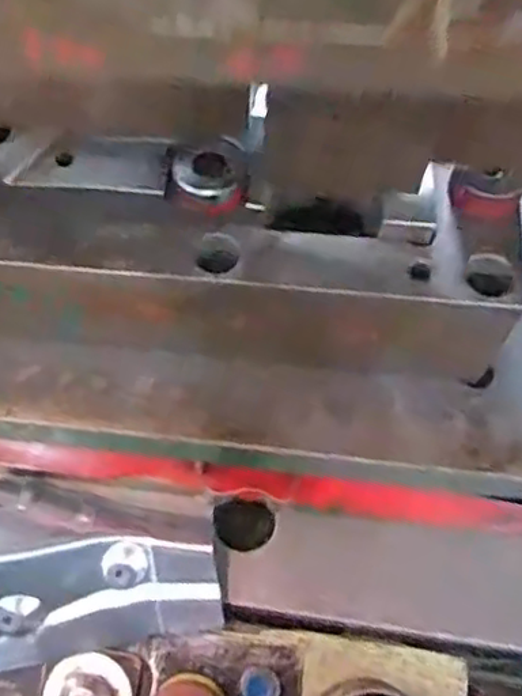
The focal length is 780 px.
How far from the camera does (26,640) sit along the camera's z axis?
1.954 ft

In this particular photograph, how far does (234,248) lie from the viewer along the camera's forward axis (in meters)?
0.472

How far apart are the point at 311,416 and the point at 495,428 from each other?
0.117 metres

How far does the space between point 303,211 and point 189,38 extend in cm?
28.9

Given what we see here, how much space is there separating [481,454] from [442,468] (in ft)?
0.085

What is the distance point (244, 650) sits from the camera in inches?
24.25

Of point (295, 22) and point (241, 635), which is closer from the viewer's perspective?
point (295, 22)

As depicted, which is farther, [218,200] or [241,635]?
[241,635]

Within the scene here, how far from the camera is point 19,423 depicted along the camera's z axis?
532 mm

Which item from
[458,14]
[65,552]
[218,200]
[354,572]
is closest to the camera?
[458,14]

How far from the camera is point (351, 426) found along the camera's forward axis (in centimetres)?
54.2

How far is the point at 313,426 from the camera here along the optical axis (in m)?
0.541

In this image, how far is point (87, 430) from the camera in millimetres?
525

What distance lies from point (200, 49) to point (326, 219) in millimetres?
289

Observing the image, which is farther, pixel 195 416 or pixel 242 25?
pixel 195 416

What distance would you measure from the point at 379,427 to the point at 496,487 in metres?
0.081

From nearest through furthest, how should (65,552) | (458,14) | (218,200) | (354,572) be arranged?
(458,14) → (218,200) → (65,552) → (354,572)

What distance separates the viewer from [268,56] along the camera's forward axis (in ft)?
0.829

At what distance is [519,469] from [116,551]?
0.975 feet

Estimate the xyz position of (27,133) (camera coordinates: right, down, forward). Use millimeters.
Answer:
(-142, -131, 460)

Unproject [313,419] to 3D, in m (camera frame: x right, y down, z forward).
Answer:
(0.034, 0.048, 0.545)

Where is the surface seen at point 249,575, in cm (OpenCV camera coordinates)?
(-1.1, 17.7, 62.5)

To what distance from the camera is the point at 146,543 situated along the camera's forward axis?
0.600m
